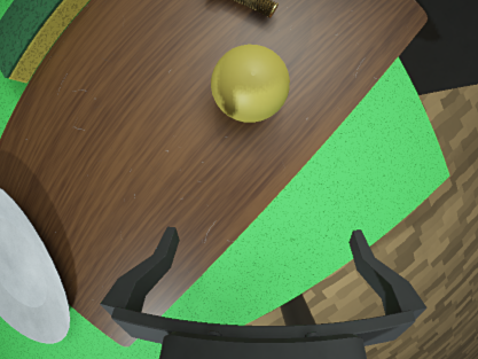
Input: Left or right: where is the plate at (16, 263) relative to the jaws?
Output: left
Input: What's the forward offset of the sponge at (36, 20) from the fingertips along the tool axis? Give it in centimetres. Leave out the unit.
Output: 9.4
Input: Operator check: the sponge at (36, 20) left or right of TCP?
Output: left
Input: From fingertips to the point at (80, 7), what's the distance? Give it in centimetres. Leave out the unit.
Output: 26.9
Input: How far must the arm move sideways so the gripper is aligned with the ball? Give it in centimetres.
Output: left 0.8
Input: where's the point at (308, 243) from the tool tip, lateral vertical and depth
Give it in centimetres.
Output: right 4.0, down 8.2, forward 6.4
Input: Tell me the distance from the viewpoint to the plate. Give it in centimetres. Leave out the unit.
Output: 17.6
